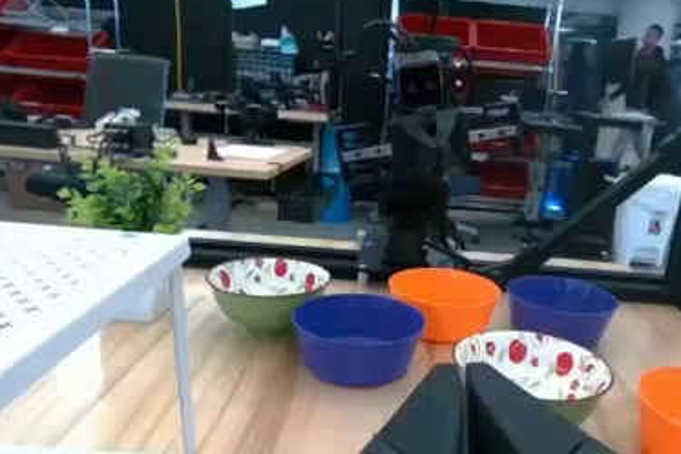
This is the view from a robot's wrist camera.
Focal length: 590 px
(1) Would a 10 centimeters advance of the TCP along its approach vector fall short of the blue bowl located at x=356, y=356?
Options: Yes | No
Solution: Yes
(2) Does the blue bowl located at x=356, y=356 lie on the left-hand or right-hand side of the gripper?
Options: left | right
Solution: left
